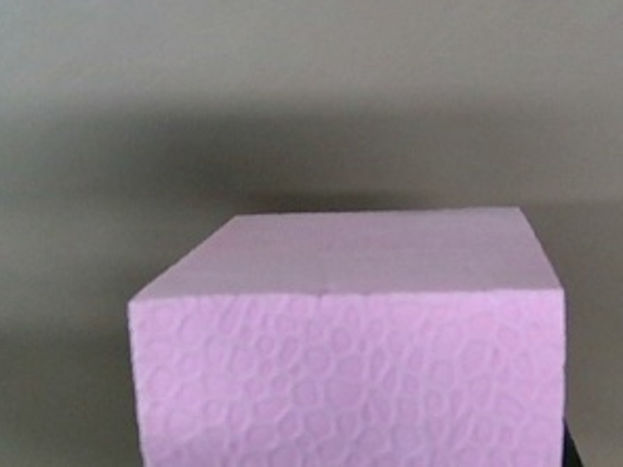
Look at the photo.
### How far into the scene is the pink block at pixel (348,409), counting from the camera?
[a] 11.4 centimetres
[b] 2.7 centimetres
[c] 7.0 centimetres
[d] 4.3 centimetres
a

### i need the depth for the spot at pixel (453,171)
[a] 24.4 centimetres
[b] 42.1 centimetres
a

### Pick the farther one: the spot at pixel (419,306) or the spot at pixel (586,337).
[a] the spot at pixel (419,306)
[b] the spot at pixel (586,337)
b

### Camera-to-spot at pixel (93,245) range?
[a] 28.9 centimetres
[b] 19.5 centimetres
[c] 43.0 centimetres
a

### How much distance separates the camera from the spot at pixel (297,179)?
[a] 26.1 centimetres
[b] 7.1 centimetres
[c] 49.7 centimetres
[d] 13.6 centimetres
a

